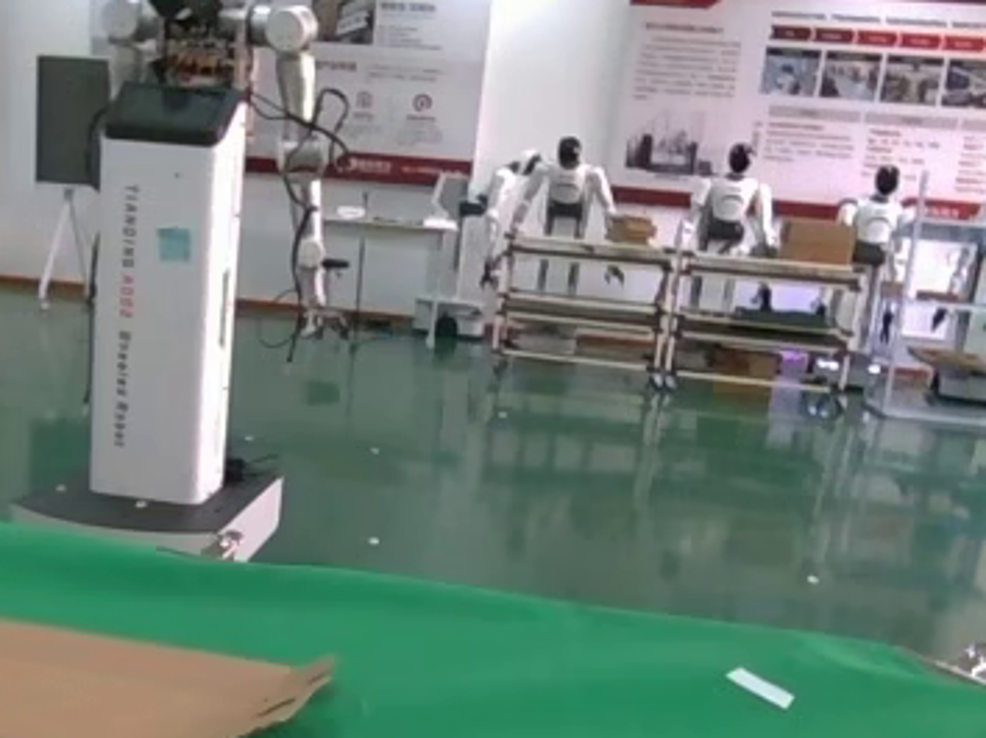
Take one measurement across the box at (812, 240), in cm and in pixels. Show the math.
Actual span ≈ 34.1 cm
Edge pixels: (784, 238), (854, 245)
Span in pixels = √((854 − 784)² + (245 − 238)²) = 70 px
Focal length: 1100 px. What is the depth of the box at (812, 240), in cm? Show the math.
Depth = focal length × actual span ÷ span in pixels = 1100 × 34.1 ÷ 70 = 535.9 cm
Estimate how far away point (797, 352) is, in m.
5.735
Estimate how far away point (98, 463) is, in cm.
265.2
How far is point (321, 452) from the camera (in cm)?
417.3
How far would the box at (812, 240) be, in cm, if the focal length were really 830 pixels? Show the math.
Depth = focal length × actual span ÷ span in pixels = 830 × 34.1 ÷ 70 = 404.3 cm
